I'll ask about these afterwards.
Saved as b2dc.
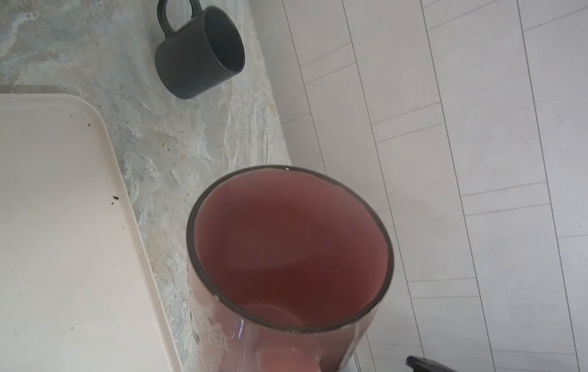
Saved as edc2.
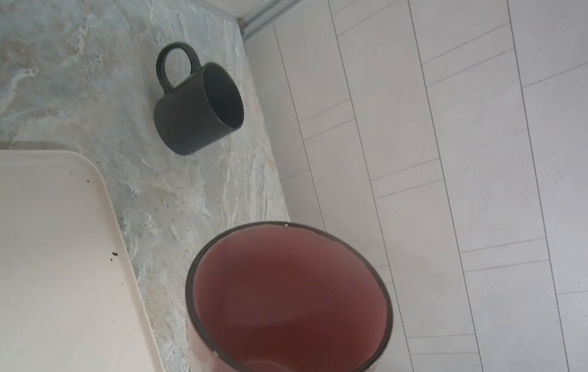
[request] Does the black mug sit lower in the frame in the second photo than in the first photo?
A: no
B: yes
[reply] B
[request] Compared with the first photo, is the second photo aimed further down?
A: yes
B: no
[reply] B
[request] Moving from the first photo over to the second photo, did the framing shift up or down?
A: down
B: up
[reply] B
